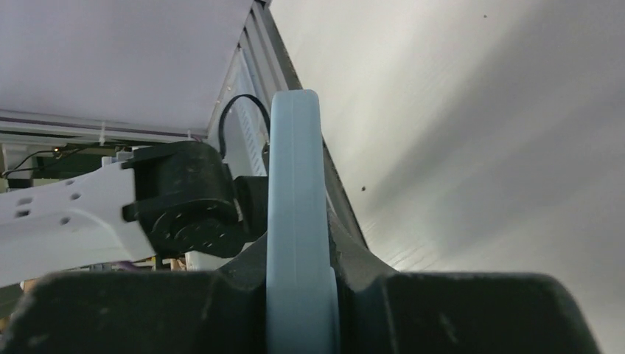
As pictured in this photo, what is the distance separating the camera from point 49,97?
1.584 feet

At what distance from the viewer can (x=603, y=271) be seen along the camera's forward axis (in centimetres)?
13.1

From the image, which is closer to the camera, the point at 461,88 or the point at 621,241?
the point at 621,241

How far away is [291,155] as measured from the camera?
8.6cm

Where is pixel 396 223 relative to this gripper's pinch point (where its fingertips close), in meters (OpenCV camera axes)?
(0.062, 0.016, 0.076)

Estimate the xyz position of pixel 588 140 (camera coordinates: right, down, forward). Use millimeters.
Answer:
(119, -16, 136)

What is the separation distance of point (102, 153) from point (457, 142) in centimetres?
59.8

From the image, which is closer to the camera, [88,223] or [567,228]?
[567,228]

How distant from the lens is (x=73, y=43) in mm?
429

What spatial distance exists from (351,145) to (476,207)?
116 millimetres

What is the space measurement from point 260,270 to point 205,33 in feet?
1.595

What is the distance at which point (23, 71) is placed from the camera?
0.439 meters

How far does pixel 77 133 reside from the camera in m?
0.523

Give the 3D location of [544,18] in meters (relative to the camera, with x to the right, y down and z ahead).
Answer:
(0.112, -0.076, 0.151)

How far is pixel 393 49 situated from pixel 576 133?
13.1 centimetres

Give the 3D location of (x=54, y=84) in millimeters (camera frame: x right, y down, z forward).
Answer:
(-380, -139, 468)

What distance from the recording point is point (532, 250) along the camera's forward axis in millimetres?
153

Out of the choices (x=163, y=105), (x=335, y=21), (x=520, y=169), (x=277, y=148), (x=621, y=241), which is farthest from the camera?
(x=163, y=105)

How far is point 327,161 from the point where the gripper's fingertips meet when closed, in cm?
14.8

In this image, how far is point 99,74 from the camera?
47.5cm

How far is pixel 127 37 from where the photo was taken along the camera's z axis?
1.458ft

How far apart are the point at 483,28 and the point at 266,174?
281 mm

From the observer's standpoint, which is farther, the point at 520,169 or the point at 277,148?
the point at 520,169

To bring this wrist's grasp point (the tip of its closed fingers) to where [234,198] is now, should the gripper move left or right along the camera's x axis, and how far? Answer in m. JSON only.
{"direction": "left", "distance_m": 0.059}

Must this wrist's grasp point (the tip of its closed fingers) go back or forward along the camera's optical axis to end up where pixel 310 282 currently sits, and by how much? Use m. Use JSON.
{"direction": "back", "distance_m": 0.084}

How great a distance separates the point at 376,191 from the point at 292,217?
0.177 meters

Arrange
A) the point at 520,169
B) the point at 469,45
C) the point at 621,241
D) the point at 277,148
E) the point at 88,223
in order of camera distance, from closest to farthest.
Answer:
the point at 277,148
the point at 621,241
the point at 520,169
the point at 469,45
the point at 88,223
